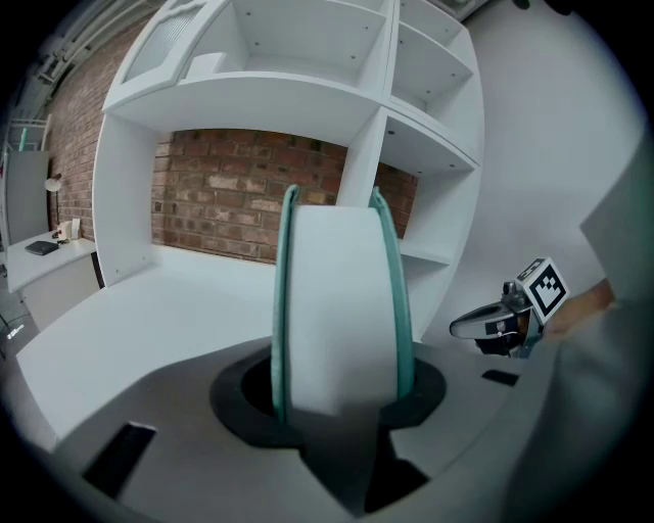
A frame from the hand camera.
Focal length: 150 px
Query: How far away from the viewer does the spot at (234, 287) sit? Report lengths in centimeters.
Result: 41.2cm
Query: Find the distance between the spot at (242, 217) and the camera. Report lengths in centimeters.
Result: 50.5cm
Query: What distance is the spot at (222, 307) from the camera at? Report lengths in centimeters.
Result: 36.4cm
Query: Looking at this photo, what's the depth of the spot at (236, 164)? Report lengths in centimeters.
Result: 44.0cm
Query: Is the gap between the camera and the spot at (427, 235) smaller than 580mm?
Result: Yes
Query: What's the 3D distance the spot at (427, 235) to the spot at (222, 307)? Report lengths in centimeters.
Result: 61.4cm
